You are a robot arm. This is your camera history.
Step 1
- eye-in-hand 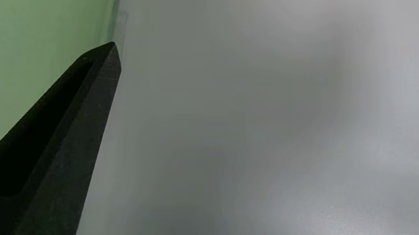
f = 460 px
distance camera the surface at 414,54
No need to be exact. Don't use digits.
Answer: Twenty-one centimetres.
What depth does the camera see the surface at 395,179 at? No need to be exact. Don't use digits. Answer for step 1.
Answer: Twenty-one centimetres.
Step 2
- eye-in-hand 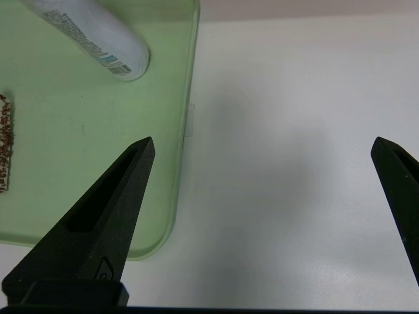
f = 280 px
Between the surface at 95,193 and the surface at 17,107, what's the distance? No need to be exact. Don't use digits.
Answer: Twenty-nine centimetres.
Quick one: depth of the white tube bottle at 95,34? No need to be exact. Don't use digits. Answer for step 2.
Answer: Twenty-two centimetres.
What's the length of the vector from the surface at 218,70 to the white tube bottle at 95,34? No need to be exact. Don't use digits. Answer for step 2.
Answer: Ten centimetres.
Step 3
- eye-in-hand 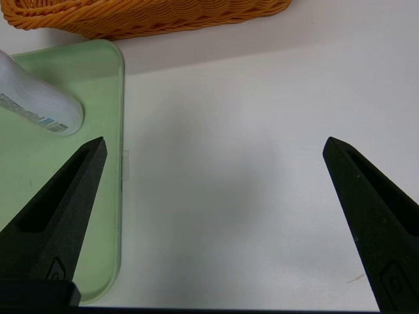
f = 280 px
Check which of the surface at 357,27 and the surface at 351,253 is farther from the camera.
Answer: The surface at 357,27.
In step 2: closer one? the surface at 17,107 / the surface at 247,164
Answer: The surface at 247,164.
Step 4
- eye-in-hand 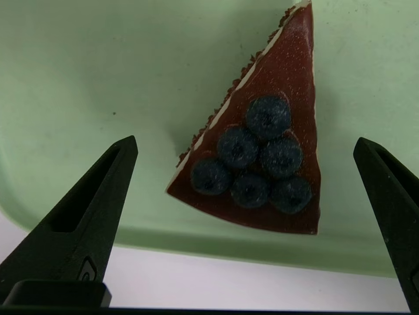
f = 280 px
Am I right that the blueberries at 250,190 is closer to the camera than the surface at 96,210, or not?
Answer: No.
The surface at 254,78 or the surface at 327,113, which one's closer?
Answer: The surface at 254,78.
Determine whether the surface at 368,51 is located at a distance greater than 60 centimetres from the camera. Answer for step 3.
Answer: No.
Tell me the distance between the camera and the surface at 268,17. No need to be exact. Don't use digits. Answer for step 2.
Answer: Twenty-six centimetres.
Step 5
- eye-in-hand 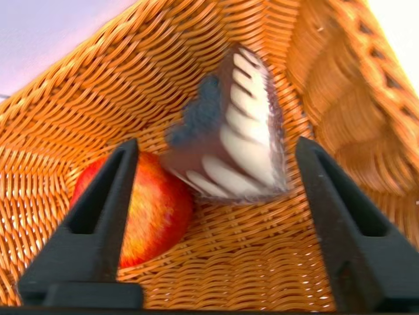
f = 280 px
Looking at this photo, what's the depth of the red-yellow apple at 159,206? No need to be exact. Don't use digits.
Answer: Seventeen centimetres.
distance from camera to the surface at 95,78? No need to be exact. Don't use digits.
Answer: Eighteen centimetres.
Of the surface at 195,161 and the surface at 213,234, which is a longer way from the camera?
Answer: The surface at 213,234.
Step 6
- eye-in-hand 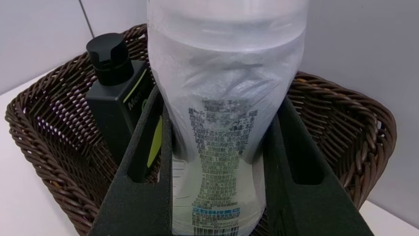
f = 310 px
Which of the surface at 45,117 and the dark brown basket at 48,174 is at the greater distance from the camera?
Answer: The surface at 45,117.
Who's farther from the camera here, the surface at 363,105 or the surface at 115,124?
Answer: The surface at 115,124.
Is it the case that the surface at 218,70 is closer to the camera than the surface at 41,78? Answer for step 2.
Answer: Yes.
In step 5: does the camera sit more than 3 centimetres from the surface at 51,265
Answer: Yes.
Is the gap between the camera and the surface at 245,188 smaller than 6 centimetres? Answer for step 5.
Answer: No.
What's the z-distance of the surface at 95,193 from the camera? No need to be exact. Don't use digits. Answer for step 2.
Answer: Nine centimetres.
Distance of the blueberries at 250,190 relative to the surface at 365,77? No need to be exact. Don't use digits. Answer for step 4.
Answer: Eight centimetres.
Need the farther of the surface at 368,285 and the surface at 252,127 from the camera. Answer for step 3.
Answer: The surface at 252,127.
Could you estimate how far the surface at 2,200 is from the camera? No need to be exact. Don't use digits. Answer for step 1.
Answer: Eight centimetres.
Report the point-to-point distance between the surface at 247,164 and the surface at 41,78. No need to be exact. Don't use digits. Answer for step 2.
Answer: Twenty-four centimetres.
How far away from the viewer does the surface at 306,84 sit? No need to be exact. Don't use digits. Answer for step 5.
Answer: Eighteen centimetres.
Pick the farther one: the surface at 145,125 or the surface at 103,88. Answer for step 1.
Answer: The surface at 145,125.
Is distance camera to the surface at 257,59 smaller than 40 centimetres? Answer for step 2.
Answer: Yes.
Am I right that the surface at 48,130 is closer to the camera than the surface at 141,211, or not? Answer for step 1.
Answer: Yes.
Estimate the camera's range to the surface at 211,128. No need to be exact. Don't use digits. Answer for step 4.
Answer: Eleven centimetres.
